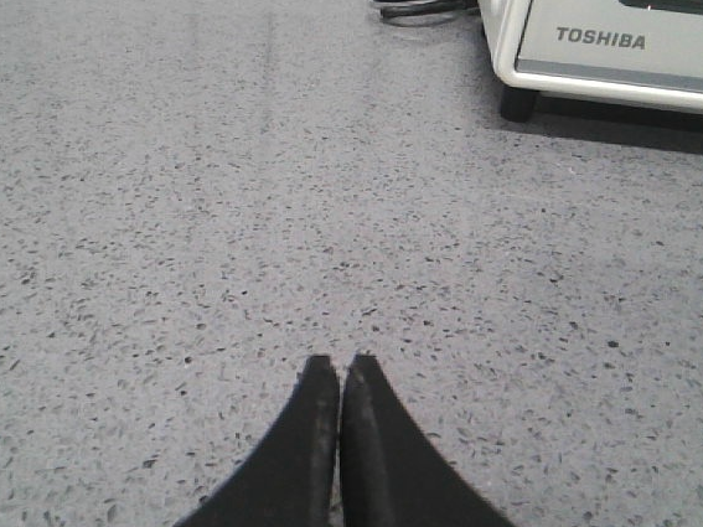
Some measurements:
Estimate depth: pixel column 685, row 340. In cm, please. Spell it out.
Answer:
twenty centimetres
From the camera's point of view, is pixel column 58, row 120 or pixel column 179, row 189 farther away?
Answer:
pixel column 58, row 120
Next, the distance between pixel column 179, row 189 and pixel column 35, row 339. In cm, please. Spell it out.
Answer:
nine centimetres
What distance is pixel column 35, row 339 from the camera at? In cm, please. Spell it out.
Answer:
eighteen centimetres
Work out how far pixel column 408, row 492 is from the camera's viewpoint. In cm, please. Spell it out.
Answer:
seven centimetres
